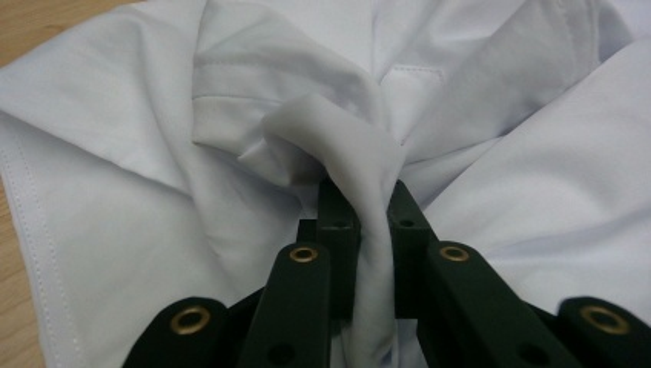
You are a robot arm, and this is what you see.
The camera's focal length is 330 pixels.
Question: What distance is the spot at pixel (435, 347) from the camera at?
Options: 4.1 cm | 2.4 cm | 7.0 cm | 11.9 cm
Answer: 7.0 cm

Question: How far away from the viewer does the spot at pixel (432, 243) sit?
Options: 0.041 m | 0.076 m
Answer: 0.076 m

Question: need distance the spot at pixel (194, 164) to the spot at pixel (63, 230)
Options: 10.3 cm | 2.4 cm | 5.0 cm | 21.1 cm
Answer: 5.0 cm

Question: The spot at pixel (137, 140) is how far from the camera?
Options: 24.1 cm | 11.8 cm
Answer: 11.8 cm

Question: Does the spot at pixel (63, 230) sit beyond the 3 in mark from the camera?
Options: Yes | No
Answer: Yes

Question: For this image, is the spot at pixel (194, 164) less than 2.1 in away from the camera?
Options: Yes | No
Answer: No

